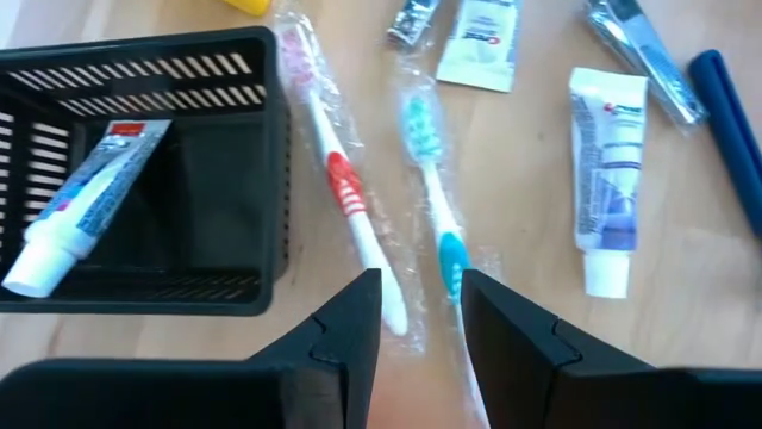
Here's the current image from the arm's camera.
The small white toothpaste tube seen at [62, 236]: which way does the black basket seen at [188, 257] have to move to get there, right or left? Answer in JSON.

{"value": "left"}

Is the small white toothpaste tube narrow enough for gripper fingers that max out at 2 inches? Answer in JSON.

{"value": true}

